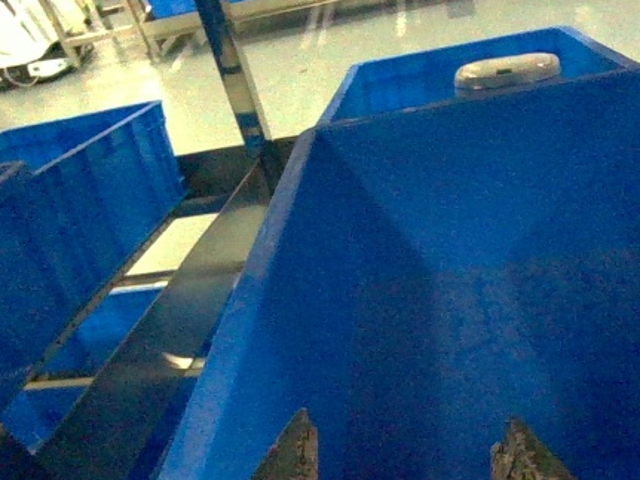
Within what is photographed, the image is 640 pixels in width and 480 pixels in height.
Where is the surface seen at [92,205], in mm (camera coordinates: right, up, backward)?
(-294, 43, -793)

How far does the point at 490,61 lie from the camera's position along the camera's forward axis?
81.4 cm

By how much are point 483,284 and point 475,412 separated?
0.168 m

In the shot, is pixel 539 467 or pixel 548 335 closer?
pixel 539 467

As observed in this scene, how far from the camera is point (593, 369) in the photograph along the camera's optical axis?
43.9 cm

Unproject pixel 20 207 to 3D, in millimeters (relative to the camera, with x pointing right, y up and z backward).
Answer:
(-311, 33, -636)

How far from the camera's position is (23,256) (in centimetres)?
63.2

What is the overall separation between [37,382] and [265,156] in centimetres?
51.4

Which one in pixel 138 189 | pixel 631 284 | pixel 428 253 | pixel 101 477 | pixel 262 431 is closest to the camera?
pixel 262 431

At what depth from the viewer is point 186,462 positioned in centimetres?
21.1

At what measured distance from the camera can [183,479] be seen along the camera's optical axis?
0.205m

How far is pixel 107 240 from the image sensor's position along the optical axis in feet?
2.693

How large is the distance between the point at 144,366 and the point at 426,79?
0.636 m

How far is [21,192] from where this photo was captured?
640mm

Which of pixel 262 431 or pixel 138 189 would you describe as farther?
pixel 138 189

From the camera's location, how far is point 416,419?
1.437 ft

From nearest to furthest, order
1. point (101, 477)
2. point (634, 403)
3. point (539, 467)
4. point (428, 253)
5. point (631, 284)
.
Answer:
point (539, 467), point (634, 403), point (101, 477), point (631, 284), point (428, 253)

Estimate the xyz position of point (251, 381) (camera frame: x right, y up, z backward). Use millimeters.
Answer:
(-31, -65, -268)

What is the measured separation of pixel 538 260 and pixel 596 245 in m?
0.059

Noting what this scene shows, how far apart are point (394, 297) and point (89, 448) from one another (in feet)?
0.983

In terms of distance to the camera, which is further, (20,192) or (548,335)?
(20,192)

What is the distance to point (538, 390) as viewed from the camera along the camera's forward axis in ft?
1.424

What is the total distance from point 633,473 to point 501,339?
0.524ft
